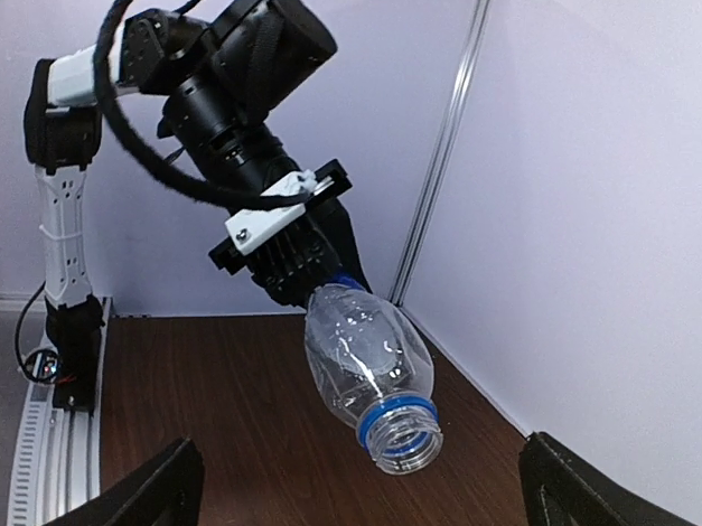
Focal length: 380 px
Estimate depth: the surface at column 628, row 334.
=> 494 mm.
Estimate how far the surface at column 234, row 177 lies from the surface at column 461, row 279 in the physical scene.
=> 700 mm.
Find the depth of the surface at column 234, row 177.
=> 227 mm.
What depth does the camera see the surface at column 619, row 78 at?
=> 488 mm.
